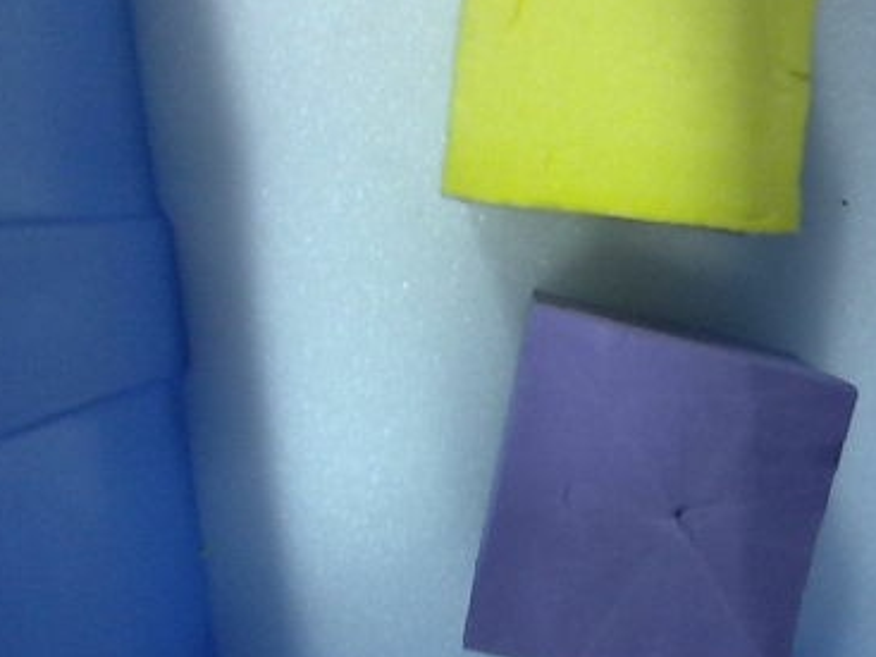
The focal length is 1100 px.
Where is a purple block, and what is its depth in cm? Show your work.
Position in the image: (671, 459)
Edges: (498, 472), (812, 545)
Span in pixels = √((812 − 498)² + (545 − 472)²) = 322 px
Physical span ≈ 5.6 cm
Distance from the camera = focal length × physical span / span in pixels = 1100 × 5.6 / 322 = 19.1 cm
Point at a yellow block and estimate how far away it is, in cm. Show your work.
Position in the image: (633, 53)
Edges: (460, 42), (809, 76)
Span in pixels = √((809 − 460)² + (76 − 42)²) = 351 px
Physical span ≈ 5.6 cm
Distance from the camera = focal length × physical span / span in pixels = 1100 × 5.6 / 351 = 17.5 cm
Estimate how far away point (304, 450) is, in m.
0.246
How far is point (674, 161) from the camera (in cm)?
17.9
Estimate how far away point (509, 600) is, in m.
0.195
